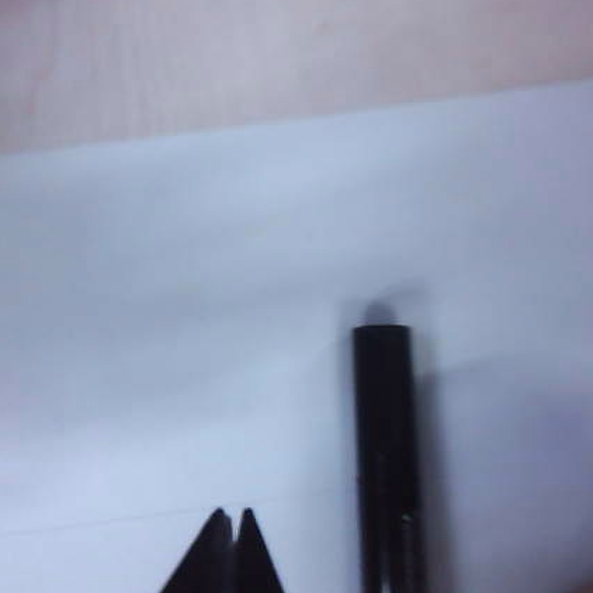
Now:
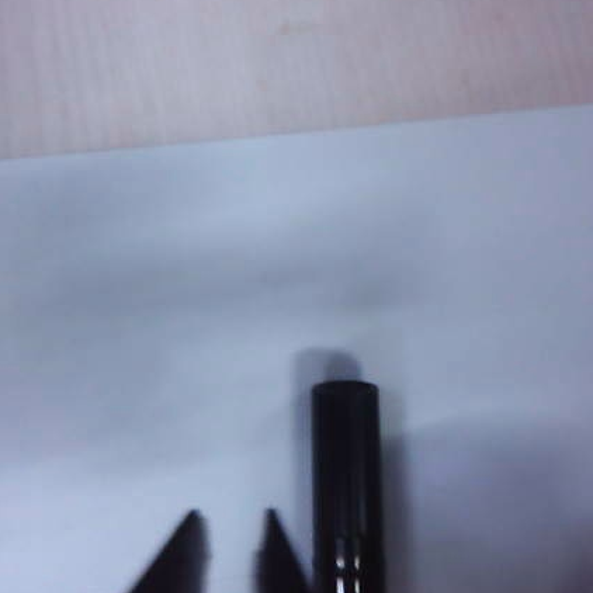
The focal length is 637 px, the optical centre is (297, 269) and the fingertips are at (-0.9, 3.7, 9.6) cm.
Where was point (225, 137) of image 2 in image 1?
[276, 118]
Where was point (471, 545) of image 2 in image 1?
[501, 472]
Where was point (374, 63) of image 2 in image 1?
[403, 52]
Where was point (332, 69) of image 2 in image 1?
[365, 58]
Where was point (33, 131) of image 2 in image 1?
[119, 120]
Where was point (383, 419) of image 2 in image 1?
[417, 358]
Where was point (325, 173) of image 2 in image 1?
[362, 147]
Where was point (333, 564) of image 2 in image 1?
[374, 478]
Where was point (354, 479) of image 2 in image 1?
[390, 404]
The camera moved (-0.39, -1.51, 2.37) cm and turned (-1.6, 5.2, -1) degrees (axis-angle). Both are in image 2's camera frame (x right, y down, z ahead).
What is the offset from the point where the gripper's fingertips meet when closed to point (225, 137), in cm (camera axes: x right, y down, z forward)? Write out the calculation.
Same point in image 1: (276, 118)
Lens distortion: small
With the camera's turn undone = (276, 118) rotated by (1.6, -5.2, 1) degrees = (220, 97)
Shift in y = 97 − 137 = -40 px
Pixels from centre = 97 − 269 = -172 px
Depth = (focal length × move down − pixels from centre × move ahead) ÷ shift = (637 × (-1.51) − (-172) × 2.37) ÷ (-40) = (-961.87 − (-407.64)) ÷ (-40) = -554.23 ÷ (-40) = 13.9 cm
Right of the camera = (x − centre x) × depth ÷ focal length = (225 − 297) × 13.9 ÷ 637 = -1.6 cm
Down from the camera = (y − centre y) × depth ÷ focal length = (137 − 269) × 13.9 ÷ 637 = -2.9 cm
Offset = (right, down, depth) − fingertips = (-1.6, -2.9, 13.9) − (-0.9, 3.7, 9.6) = (-0.7, -6.6, 4.3) cm
Between the fingers? no
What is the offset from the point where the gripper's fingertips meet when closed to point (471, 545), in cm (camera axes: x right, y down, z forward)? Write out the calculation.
Same point in image 1: (501, 472)
Lens distortion: small
With the camera's turn undone = (501, 472) rotated by (1.6, -5.2, 1) degrees = (434, 451)
Shift in y = 451 − 545 = -94 px
Pixels from centre = 451 − 269 = 182 px
Depth = (focal length × move down − pixels from centre × move ahead) ÷ shift = (637 × (-1.51) − 182 × 2.37) ÷ (-94) = (-961.87 − 431.34) ÷ (-94) = -1393.21 ÷ (-94) = 14.8 cm
Right of the camera = (x − centre x) × depth ÷ focal length = (471 − 297) × 14.8 ÷ 637 = 4.0 cm
Down from the camera = (y − centre y) × depth ÷ focal length = (545 − 269) × 14.8 ÷ 637 = 6.4 cm
Offset = (right, down, depth) − fingertips = (4.0, 6.4, 14.8) − (-0.9, 3.7, 9.6) = (4.9, 2.7, 5.2) cm
Between the fingers? no
